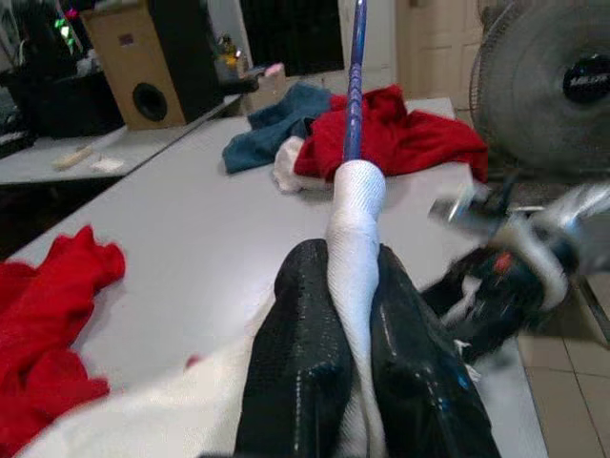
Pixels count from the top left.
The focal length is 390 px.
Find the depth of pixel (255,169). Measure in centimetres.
77.6cm, roughly.

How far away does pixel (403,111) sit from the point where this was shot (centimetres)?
Looks like 71.7cm.

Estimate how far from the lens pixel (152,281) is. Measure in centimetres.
I'd say 50.1cm.

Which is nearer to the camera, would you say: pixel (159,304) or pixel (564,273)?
Pixel (564,273), I think.

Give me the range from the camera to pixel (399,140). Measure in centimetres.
The camera is 67.8cm from pixel (399,140).

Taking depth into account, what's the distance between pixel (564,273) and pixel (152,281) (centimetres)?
Straight line: 45.1cm.

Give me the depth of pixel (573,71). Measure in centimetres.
Its depth is about 88.4cm.

